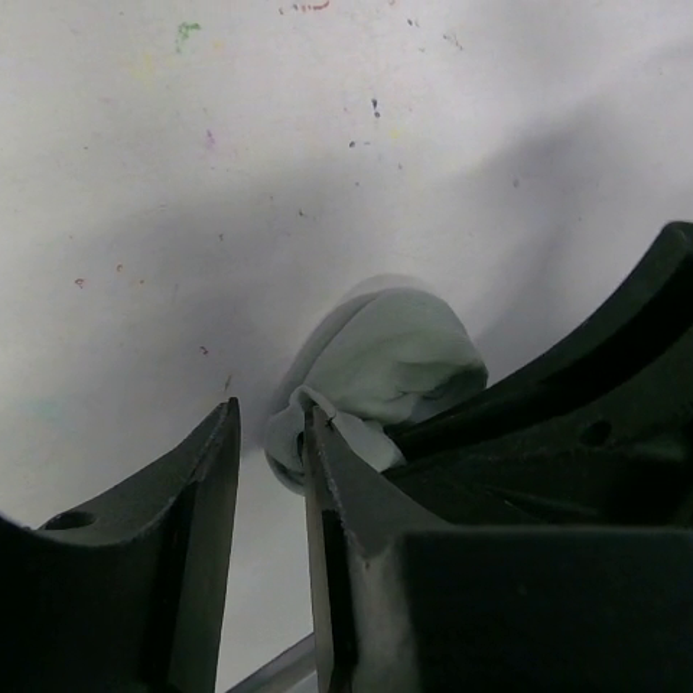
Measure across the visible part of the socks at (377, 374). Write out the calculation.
True size ~ 9.2 cm
Edges: (271, 466), (452, 310)
Apparent size = sqrt((452 - 271)**2 + (466 - 310)**2) = 239 px
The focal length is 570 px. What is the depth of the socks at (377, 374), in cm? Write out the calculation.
Distance = focal length * true size / apparent size = 570 * 9.2 / 239 = 21.9 cm
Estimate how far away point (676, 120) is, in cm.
28.0
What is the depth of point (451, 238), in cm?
22.4
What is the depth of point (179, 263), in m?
0.17
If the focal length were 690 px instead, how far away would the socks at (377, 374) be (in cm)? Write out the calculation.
Distance = focal length * true size / apparent size = 690 * 9.2 / 239 = 26.6 cm
